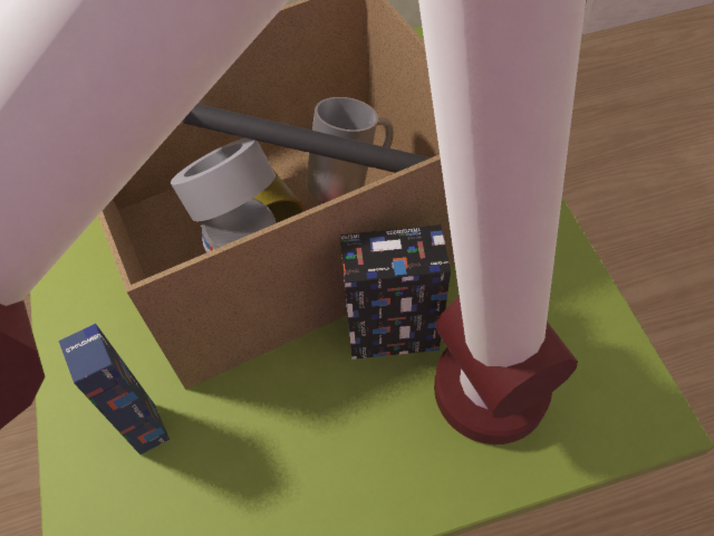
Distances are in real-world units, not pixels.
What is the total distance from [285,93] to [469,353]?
459mm

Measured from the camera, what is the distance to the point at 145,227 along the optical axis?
92.8 cm

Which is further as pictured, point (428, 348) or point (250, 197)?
point (428, 348)

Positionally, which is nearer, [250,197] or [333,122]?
[250,197]

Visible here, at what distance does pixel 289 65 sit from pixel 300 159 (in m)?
0.140

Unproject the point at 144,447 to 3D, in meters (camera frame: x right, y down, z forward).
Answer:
(-0.232, 0.196, 0.750)

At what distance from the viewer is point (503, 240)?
1.439ft

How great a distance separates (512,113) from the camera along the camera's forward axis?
334 millimetres

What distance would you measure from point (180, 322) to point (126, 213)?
12.35 inches

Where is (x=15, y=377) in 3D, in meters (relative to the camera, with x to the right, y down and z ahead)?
(-0.146, 0.047, 0.291)

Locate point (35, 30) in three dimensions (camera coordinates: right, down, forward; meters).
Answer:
(-0.101, -0.074, 0.214)

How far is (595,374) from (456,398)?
0.562ft

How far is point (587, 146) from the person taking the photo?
2.019 m

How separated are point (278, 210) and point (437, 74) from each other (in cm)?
60.1

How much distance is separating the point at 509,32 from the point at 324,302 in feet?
1.754

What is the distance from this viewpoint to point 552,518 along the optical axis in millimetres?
1461

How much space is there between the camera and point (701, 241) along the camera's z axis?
1827 millimetres

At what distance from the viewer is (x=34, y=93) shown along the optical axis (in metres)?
0.220

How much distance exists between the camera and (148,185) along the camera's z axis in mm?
938

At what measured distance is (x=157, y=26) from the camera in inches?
8.37
